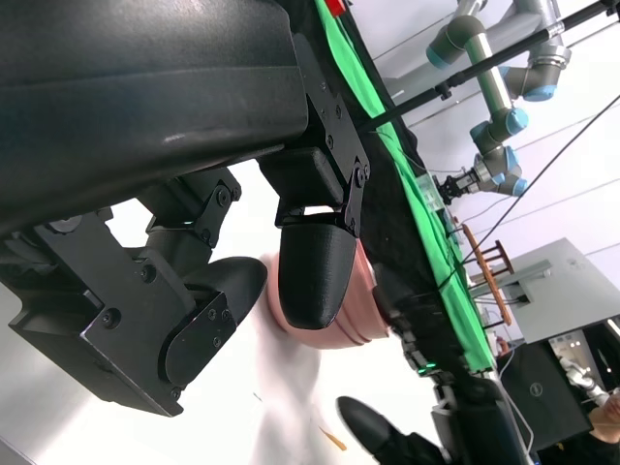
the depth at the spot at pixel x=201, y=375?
23.3 centimeters
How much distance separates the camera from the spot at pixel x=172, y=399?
9.6 centimeters
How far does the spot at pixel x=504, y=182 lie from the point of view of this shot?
156.9 centimeters
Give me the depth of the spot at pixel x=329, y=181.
12.2 centimeters
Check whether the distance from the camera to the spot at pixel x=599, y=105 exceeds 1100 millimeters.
yep
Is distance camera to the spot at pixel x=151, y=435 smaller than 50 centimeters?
yep
